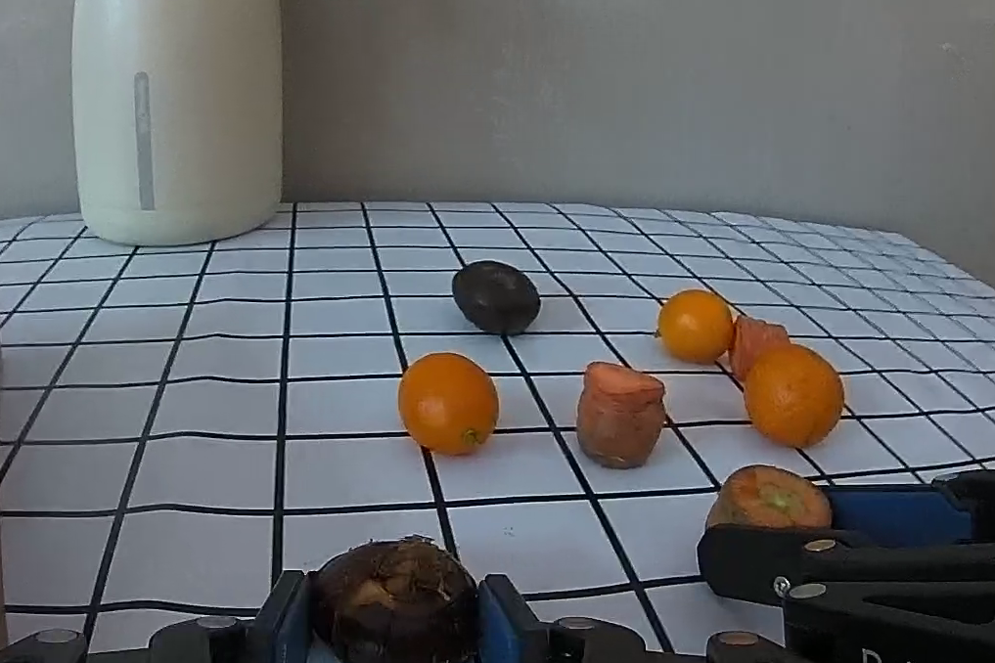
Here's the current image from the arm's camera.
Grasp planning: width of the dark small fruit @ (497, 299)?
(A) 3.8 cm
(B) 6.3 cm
(A) 3.8 cm

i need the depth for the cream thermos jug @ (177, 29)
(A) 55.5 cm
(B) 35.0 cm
(B) 35.0 cm

